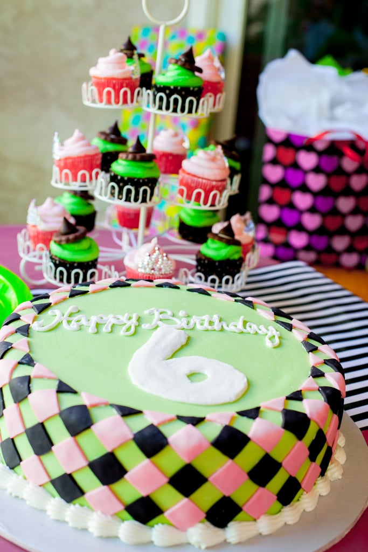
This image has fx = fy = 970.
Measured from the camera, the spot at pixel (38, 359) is 1.02 metres away.
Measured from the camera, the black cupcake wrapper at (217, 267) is 1.35 metres away.
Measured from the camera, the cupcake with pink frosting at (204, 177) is 1.36 metres away.
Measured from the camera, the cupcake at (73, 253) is 1.30 metres away.
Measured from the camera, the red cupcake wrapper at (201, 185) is 1.37 metres away.
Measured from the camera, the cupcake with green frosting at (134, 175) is 1.31 metres away.
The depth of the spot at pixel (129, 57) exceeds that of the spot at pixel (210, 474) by 0.43 metres.
